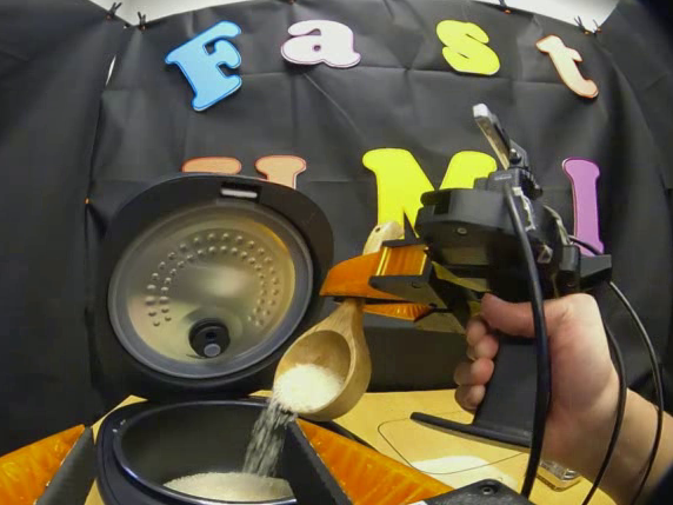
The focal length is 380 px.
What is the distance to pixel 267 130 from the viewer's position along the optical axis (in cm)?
89.6

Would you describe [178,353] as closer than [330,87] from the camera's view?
Yes

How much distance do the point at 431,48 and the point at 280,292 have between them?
0.946m

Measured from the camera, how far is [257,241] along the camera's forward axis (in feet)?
1.038

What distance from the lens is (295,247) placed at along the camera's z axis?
333 millimetres

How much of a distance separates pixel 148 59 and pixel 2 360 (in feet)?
3.592

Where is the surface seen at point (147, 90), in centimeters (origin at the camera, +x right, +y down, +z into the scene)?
(-51.2, -56.9, 91.8)

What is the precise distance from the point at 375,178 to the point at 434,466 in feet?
2.200

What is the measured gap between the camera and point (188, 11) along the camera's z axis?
96.5cm

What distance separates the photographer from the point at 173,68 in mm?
930

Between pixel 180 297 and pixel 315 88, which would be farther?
pixel 315 88

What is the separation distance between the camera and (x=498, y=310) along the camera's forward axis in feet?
0.651

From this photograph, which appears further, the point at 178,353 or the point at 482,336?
the point at 178,353

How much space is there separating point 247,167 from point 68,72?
0.636m

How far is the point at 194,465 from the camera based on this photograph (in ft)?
1.043

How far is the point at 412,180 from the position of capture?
0.855 m

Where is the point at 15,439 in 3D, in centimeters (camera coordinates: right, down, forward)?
(-72.8, 53.6, 54.7)
